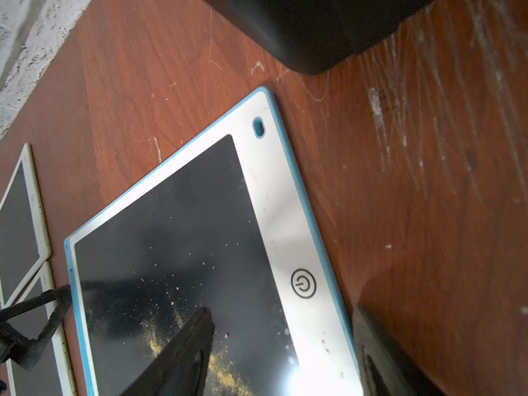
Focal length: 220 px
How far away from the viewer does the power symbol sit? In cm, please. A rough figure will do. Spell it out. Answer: eleven centimetres
